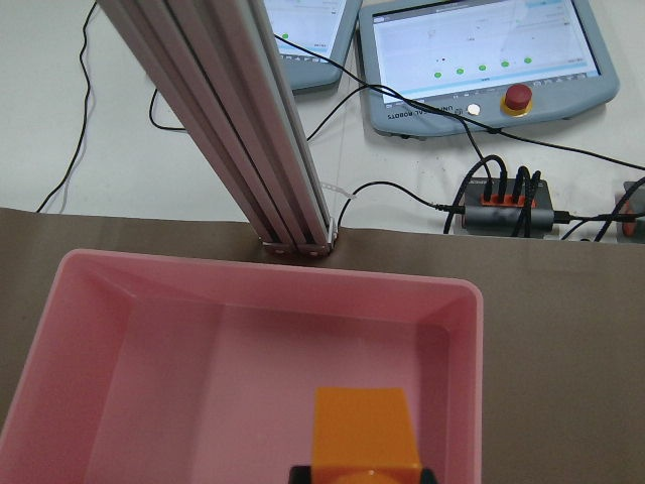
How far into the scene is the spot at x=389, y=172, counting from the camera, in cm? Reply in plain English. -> From where the picture was taken, the spot at x=389, y=172 is about 59.3 cm away.
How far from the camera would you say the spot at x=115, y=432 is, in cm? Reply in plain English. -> The spot at x=115, y=432 is at a depth of 41.0 cm.
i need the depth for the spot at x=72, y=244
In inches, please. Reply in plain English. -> The spot at x=72, y=244 lies at roughly 19.5 in from the camera.
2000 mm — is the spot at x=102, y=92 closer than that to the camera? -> Yes.
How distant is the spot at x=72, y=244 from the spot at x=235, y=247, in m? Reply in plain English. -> Taking depth into account, the spot at x=235, y=247 and the spot at x=72, y=244 are 0.184 m apart.
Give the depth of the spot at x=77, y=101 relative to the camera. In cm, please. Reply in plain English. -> The spot at x=77, y=101 appears at a camera distance of 72.6 cm.
